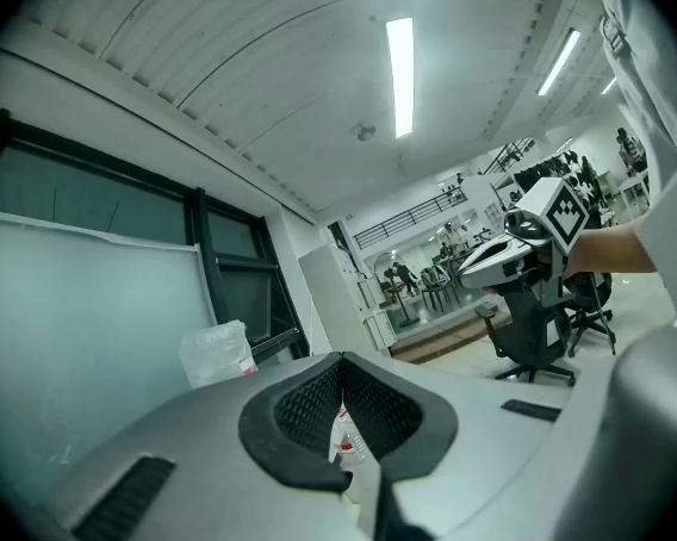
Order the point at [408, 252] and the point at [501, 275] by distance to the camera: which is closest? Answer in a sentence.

Depth-wise, of the point at [408, 252] and the point at [501, 275], the nearer is the point at [501, 275].

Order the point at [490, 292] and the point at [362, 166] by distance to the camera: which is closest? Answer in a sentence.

Depth-wise, of the point at [490, 292] and the point at [362, 166], the nearer is the point at [490, 292].

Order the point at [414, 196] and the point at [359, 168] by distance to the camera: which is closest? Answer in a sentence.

Depth-wise, of the point at [414, 196] and the point at [359, 168], the nearer is the point at [359, 168].

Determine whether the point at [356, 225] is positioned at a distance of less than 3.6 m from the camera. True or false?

false

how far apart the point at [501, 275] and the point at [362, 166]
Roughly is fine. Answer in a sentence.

As the crow flies, the point at [501, 275] to the point at [362, 166] is 2.6 m.

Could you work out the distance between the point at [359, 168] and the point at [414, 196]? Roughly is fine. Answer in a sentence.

In the real scene, the point at [359, 168] and the point at [414, 196] are separated by 5.4 m, point to point.

